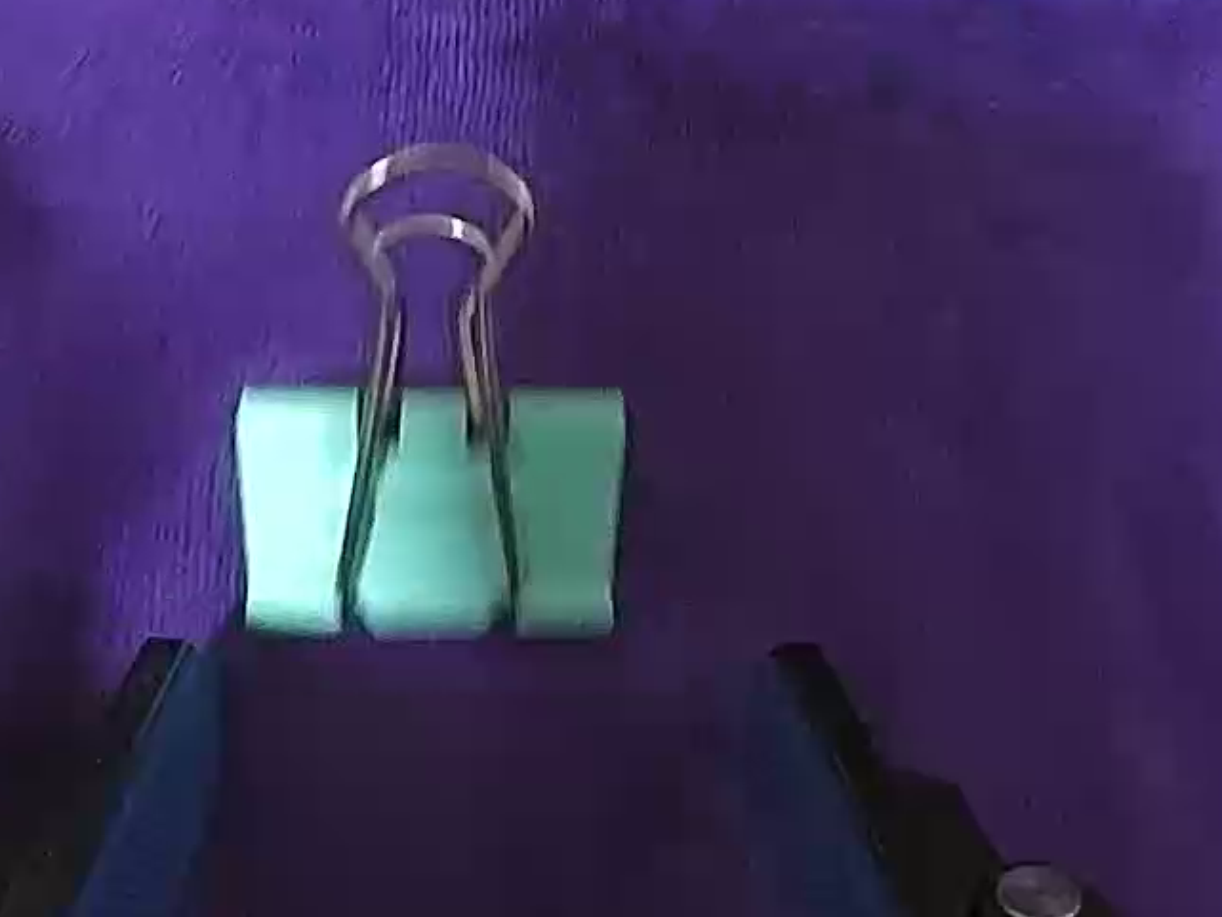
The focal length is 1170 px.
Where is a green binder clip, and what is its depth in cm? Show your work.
Position in the image: (443, 511)
Opposite edges: (246, 390), (611, 390)
Apparent size = 611 − 246 = 365 px
True size ≈ 3.9 cm
Depth = focal length × true size / apparent size = 1170 × 3.9 / 365 = 12.5 cm
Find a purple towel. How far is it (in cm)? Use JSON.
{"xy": [1047, 357], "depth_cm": 15.3}
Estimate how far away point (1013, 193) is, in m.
0.164
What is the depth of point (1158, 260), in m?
0.161
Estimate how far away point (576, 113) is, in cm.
15.6
